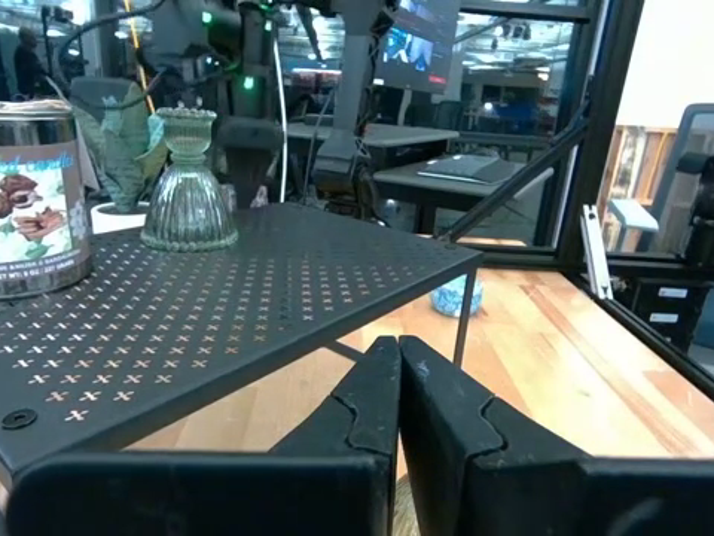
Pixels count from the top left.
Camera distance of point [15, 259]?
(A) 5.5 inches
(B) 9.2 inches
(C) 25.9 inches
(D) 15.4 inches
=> B
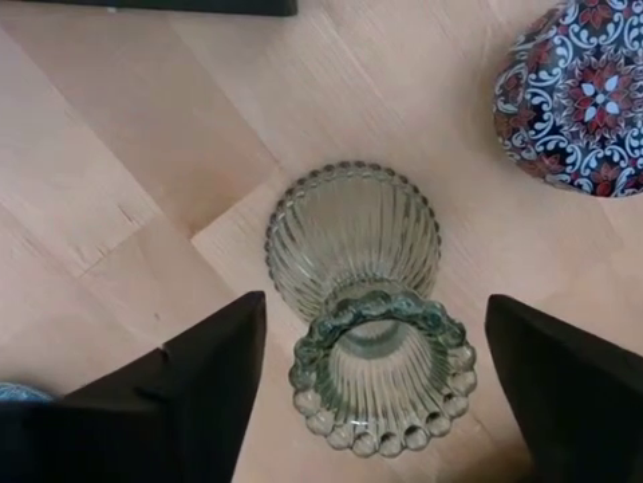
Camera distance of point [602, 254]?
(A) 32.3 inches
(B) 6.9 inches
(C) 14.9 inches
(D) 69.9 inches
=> B
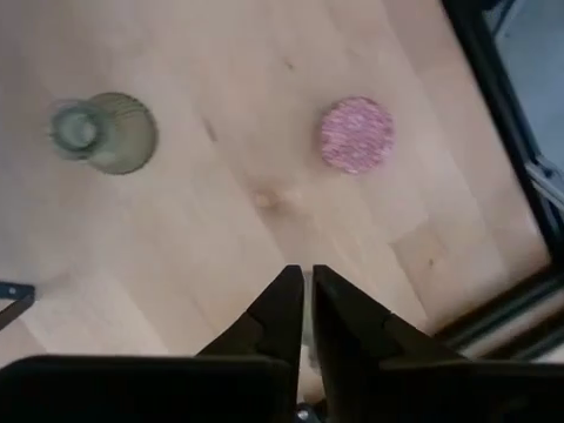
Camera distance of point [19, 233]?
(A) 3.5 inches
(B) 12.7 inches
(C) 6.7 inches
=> B
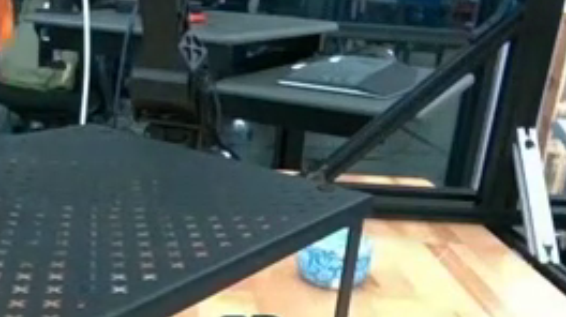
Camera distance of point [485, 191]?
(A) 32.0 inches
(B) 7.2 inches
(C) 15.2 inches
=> A
